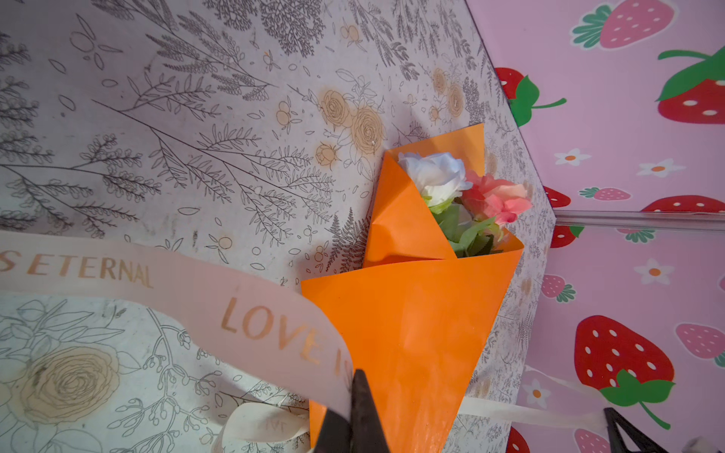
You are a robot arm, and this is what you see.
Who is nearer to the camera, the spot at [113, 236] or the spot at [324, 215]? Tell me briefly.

That would be the spot at [113, 236].

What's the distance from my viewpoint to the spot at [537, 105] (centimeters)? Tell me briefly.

Somewhere near 47.8 cm.

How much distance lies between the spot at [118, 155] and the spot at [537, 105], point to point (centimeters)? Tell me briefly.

Estimated: 61.8 cm.

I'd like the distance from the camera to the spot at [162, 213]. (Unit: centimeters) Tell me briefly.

Roughly 15.3 cm from the viewpoint.

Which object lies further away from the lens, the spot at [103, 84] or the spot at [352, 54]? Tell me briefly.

The spot at [352, 54], it's more distant.

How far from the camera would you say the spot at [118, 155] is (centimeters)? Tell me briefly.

Somewhere near 13.9 cm.

